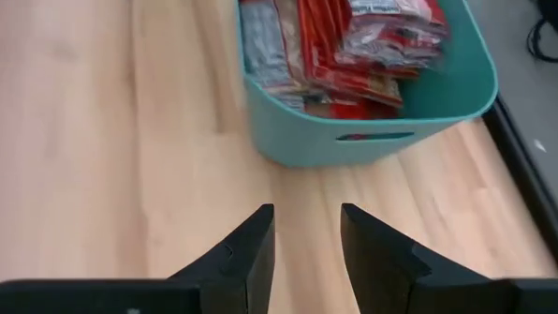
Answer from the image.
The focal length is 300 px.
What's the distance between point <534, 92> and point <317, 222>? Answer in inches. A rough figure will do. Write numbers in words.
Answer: Seventy-three inches.
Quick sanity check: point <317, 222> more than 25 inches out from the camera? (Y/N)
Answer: N.
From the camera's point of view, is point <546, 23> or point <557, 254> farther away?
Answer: Point <546, 23>.
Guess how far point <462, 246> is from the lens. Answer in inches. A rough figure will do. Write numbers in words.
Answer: Twelve inches.
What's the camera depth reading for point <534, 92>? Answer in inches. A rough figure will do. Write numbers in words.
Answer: Sixty-one inches.
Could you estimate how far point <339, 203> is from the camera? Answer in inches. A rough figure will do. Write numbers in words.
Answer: Eleven inches.
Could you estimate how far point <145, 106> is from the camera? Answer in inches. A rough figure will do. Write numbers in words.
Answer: Eleven inches.
